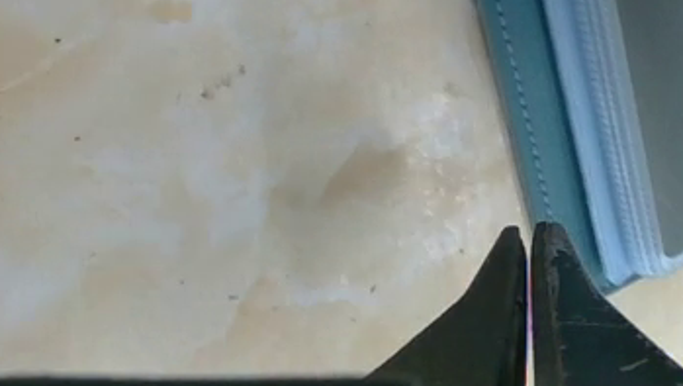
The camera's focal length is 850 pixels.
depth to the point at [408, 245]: 18 cm
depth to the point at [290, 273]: 17 cm
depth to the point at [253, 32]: 16 cm
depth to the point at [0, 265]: 16 cm
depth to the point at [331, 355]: 18 cm
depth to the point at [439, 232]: 18 cm
